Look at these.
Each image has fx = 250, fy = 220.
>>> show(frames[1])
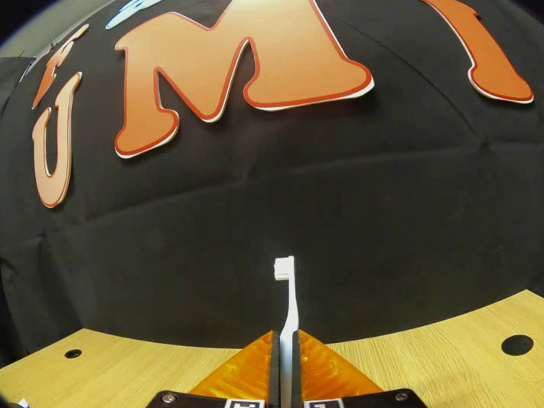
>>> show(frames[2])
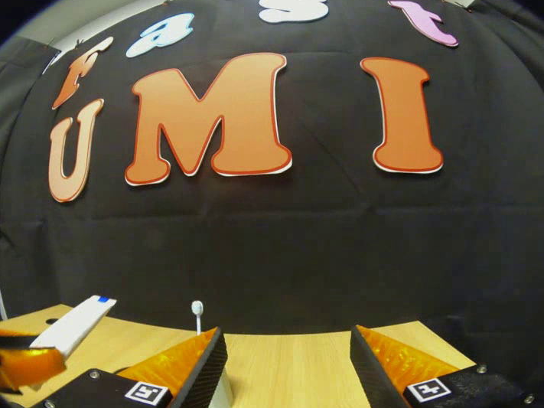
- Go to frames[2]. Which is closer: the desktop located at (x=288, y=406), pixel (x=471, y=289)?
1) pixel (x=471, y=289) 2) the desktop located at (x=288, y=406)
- 2
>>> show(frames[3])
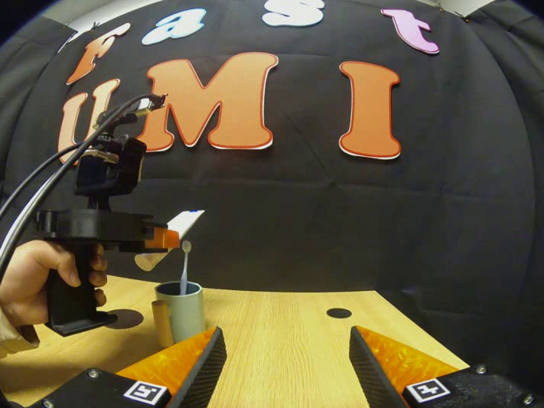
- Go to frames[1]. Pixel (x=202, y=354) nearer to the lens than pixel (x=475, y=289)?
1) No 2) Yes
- 1
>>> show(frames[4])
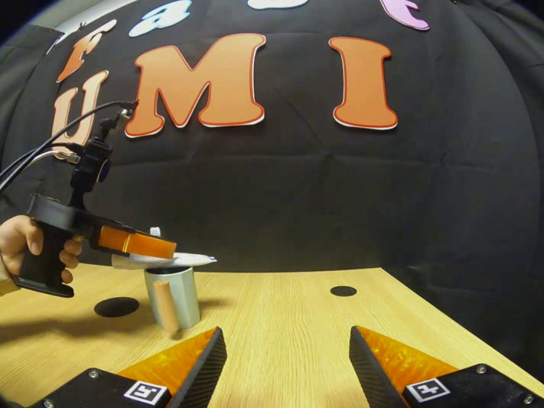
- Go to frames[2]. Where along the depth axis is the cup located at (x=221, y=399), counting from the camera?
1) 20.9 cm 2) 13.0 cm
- 1
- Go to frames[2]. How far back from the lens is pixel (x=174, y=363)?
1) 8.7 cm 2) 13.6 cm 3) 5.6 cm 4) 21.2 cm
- 1
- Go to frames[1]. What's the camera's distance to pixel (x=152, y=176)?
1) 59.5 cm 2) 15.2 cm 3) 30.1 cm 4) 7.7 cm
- 3
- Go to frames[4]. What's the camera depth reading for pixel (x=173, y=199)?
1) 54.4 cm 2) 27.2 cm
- 1
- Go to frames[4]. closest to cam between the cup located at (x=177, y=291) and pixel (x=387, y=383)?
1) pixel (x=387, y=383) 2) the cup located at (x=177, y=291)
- 1
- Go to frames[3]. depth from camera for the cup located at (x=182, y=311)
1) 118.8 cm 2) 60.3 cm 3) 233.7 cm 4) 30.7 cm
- 4
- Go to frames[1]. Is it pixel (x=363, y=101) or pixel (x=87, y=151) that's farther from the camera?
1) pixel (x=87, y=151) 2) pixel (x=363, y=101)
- 1
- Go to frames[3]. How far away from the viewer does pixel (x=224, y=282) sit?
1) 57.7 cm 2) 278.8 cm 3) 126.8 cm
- 1
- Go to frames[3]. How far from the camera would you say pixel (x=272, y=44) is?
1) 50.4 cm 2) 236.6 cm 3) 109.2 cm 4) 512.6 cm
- 1
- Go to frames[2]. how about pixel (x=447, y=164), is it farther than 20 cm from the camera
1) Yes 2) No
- 1
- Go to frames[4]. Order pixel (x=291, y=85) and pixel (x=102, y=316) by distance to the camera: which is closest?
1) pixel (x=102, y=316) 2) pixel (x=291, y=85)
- 1
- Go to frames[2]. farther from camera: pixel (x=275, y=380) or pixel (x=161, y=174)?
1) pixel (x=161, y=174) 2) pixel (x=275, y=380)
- 1
